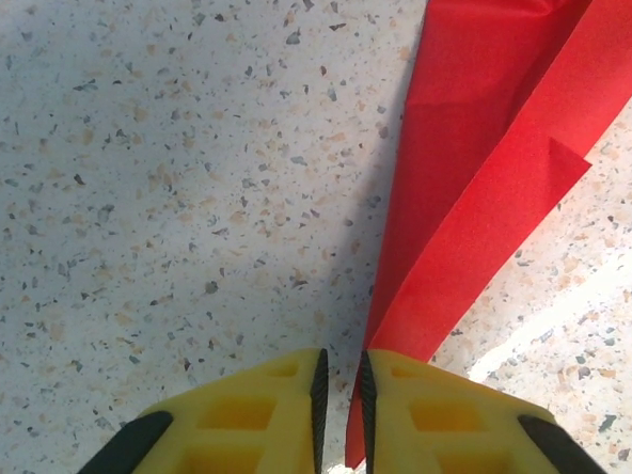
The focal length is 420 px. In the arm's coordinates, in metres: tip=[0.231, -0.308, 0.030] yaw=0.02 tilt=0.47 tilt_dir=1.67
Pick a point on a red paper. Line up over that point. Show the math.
Red paper: at (524, 74)
Spot straight below the gripper: (347, 344)
Offset right in the picture ≈ 0.045 m
Offset up in the picture ≈ 0.070 m
Picture right, in the arm's axes = (cos(yaw), sin(yaw)) = (cos(0.02), sin(0.02)) = (1.000, 0.020)
Picture up, in the arm's axes = (-sin(yaw), cos(yaw)) = (-0.020, 1.000)
Move = offset right × picture right + offset up × picture up = 0.045 × (1.000, 0.020) + 0.070 × (-0.020, 1.000) = (0.044, 0.071) m
Goal = tip + move = (0.231, -0.308) + (0.044, 0.071) = (0.275, -0.237) m
Length of the move = √(0.044² + 0.071²) = 0.084 m
Lined up before the move (within 0.02 m)? 0.084 ≥ 0.02, so no
